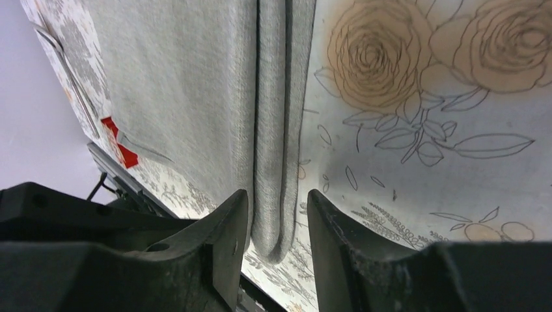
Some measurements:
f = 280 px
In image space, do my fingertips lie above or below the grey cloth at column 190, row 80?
Below
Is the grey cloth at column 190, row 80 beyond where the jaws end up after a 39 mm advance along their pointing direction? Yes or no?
Yes
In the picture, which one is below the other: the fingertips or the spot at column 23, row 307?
The spot at column 23, row 307
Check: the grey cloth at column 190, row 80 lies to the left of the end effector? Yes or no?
Yes
